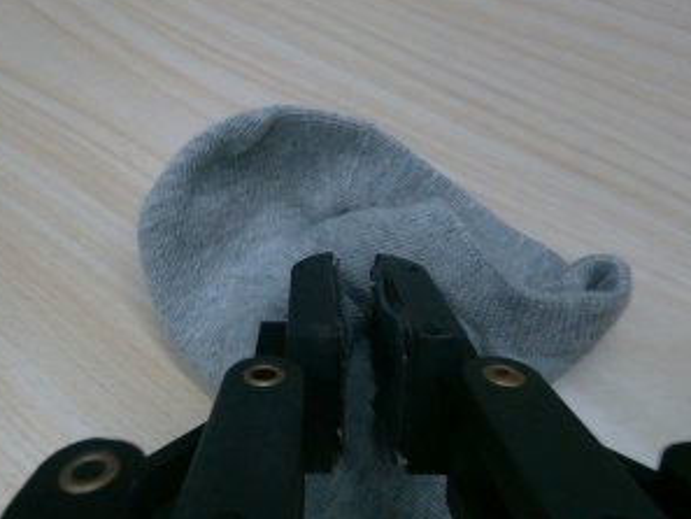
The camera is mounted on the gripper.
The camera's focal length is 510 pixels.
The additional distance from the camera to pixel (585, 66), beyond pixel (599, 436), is 5.2 centimetres.
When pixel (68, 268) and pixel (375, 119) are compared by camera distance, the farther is pixel (375, 119).
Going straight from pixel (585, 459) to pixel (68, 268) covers 11.9 centimetres.
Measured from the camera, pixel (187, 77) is 15.4 centimetres away.
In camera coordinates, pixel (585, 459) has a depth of 5.6 centimetres.
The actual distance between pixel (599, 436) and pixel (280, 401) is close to 8.2 centimetres.
